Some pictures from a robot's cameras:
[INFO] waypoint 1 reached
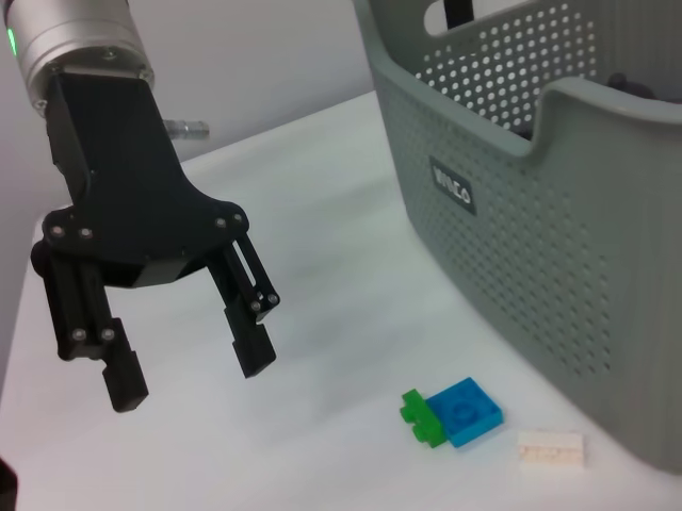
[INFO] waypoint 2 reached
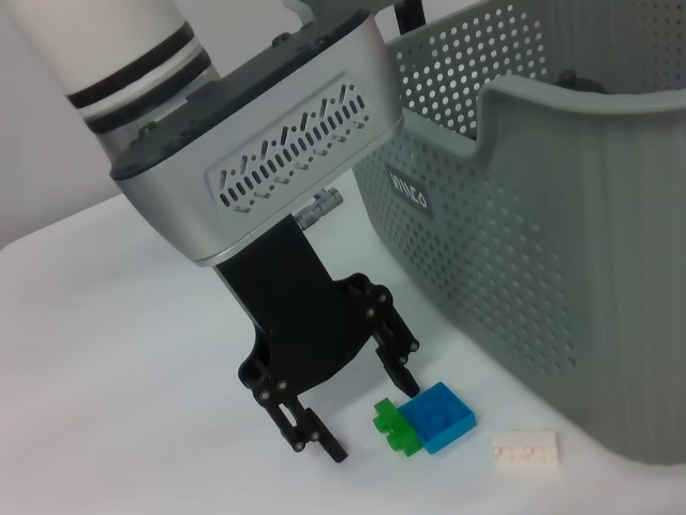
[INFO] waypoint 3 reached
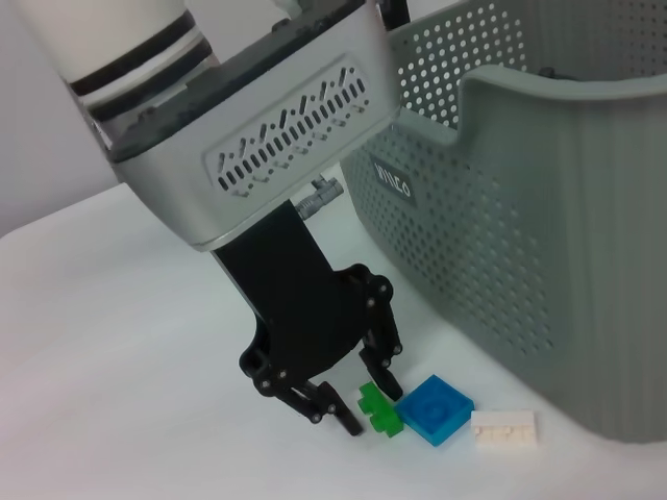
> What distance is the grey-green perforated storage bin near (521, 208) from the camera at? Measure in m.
0.257 m
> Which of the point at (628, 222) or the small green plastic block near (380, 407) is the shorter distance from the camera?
the point at (628, 222)
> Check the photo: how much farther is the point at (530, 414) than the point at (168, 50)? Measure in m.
0.089 m
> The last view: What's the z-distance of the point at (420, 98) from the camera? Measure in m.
0.540 m
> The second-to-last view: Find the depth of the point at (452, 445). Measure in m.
0.347 m
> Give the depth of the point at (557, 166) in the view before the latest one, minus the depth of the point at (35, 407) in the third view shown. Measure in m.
-0.240 m
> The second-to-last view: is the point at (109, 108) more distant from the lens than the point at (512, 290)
no
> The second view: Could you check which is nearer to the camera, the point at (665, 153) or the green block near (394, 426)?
the point at (665, 153)
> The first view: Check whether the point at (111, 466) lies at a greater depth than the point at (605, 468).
yes
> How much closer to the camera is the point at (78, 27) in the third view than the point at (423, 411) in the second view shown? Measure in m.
0.138 m
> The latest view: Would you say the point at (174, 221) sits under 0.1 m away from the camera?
no
